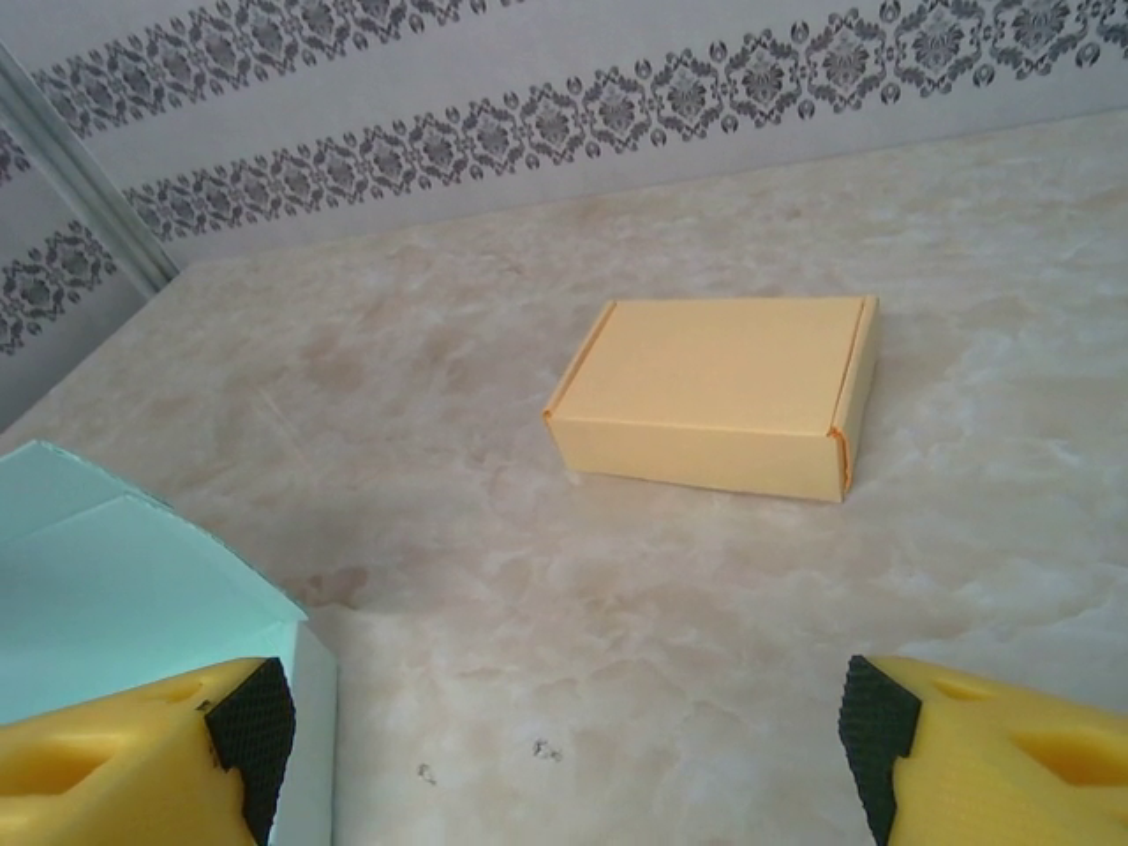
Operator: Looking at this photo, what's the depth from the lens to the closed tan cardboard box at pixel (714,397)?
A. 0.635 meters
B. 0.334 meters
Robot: B
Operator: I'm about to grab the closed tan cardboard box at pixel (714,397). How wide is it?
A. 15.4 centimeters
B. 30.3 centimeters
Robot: A
